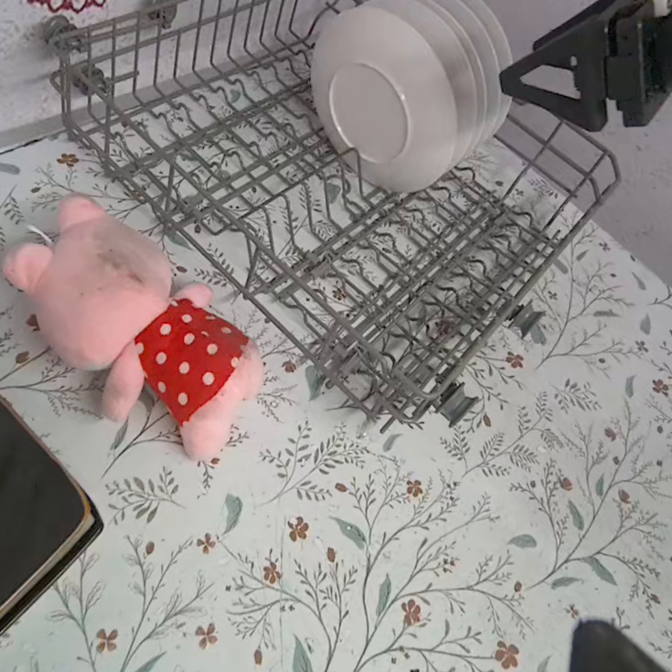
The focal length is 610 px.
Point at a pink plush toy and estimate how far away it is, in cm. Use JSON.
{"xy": [96, 282], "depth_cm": 43.2}
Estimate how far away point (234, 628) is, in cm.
40.5
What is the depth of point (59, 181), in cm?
58.6
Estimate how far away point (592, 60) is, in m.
0.393
